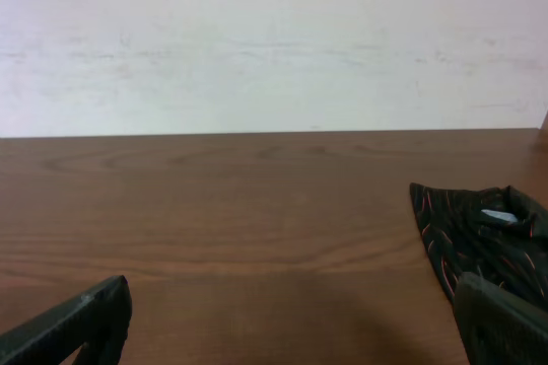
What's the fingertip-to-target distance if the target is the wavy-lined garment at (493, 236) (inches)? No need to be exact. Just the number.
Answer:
13
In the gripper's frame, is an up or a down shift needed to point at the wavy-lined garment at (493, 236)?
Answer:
down
